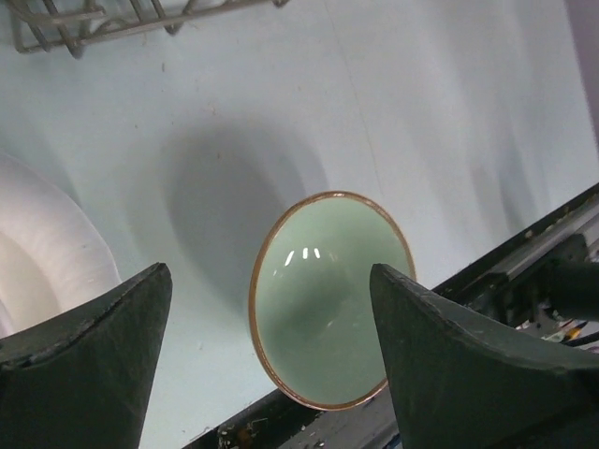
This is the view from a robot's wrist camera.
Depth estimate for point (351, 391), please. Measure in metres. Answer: Measured from the camera, point (351, 391) is 0.234 m away.
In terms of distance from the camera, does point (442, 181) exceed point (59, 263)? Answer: Yes
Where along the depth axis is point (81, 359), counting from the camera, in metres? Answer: The distance between the lens and point (81, 359) is 0.079 m.
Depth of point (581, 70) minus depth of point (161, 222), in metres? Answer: Along the optical axis, point (581, 70) is offset behind point (161, 222) by 0.403 m.
